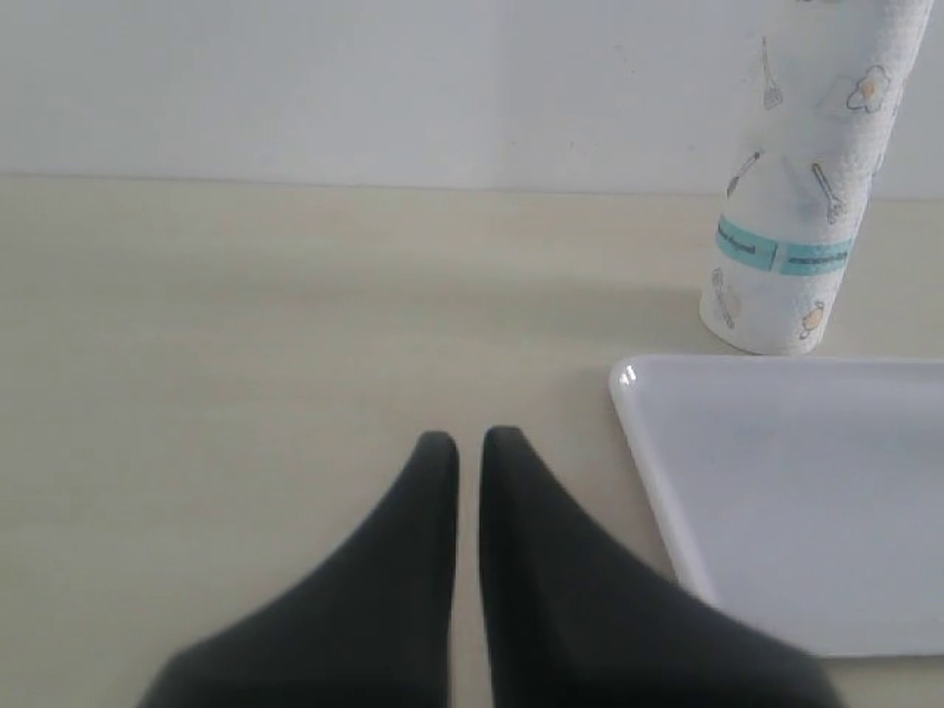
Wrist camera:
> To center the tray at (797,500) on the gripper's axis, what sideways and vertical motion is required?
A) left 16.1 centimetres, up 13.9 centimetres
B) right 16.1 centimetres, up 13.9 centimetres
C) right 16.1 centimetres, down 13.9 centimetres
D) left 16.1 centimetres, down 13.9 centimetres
C)
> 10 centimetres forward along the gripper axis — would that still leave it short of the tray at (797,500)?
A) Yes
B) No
A)
